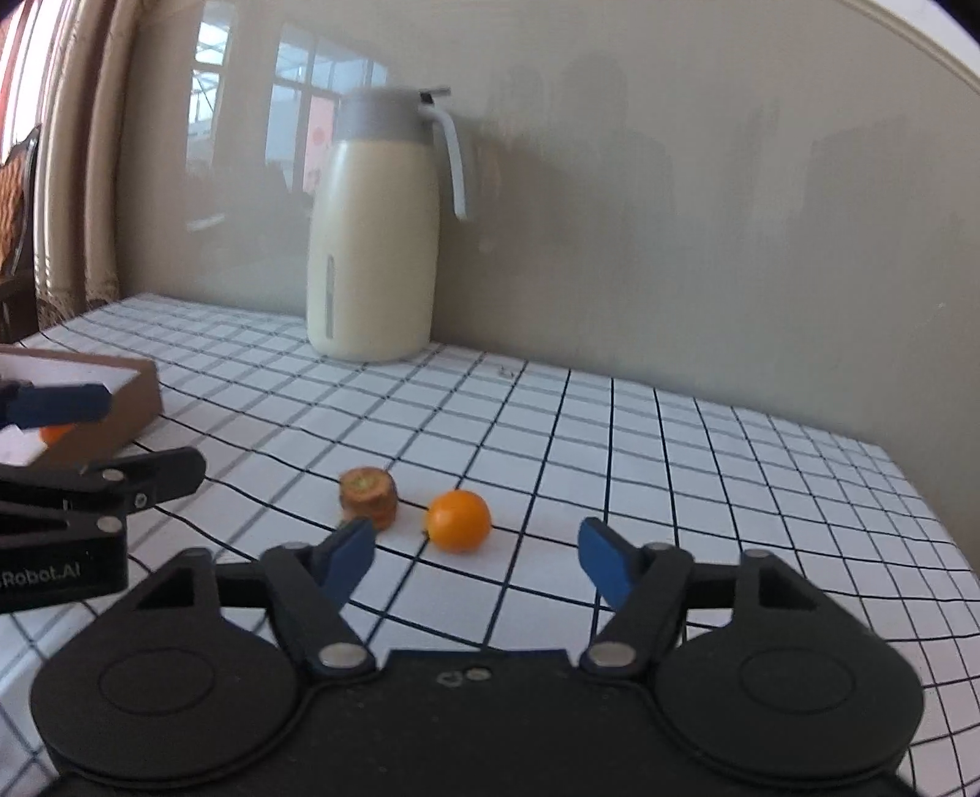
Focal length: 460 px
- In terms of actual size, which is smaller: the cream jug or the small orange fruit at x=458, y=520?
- the small orange fruit
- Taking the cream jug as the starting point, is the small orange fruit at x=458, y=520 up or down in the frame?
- down
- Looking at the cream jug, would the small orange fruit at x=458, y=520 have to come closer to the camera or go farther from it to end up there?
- farther
